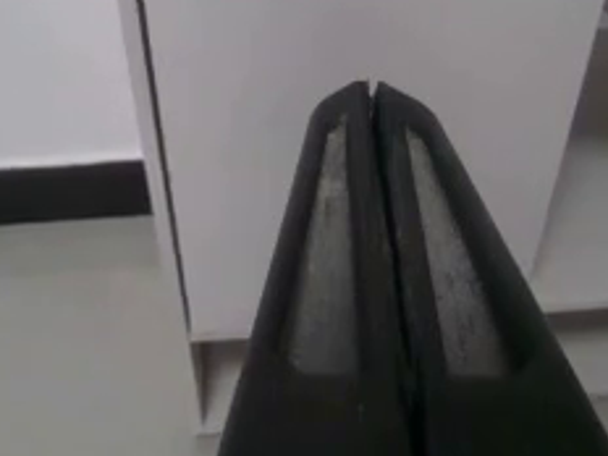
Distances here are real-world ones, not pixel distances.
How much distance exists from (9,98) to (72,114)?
45 mm

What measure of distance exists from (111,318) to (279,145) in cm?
29.1

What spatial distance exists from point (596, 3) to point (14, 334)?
457 mm

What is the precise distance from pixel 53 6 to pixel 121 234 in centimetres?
19.2

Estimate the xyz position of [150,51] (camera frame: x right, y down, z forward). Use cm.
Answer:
(-6.3, -7.1, 33.7)

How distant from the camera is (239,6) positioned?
32.9cm

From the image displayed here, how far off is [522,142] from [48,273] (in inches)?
15.29

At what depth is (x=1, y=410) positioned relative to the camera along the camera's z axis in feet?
1.910

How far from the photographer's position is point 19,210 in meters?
0.654

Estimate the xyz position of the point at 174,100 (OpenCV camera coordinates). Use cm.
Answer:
(-5.6, -5.4, 35.7)

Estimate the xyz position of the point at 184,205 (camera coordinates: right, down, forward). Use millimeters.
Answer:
(-58, -11, 403)

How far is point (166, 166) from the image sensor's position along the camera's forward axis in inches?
15.19

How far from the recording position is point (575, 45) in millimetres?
366

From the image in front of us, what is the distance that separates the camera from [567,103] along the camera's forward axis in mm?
392

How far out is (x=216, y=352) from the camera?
57.0 centimetres

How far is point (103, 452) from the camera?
1.862ft

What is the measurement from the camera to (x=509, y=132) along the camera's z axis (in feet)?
1.310

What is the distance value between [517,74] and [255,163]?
0.408 feet
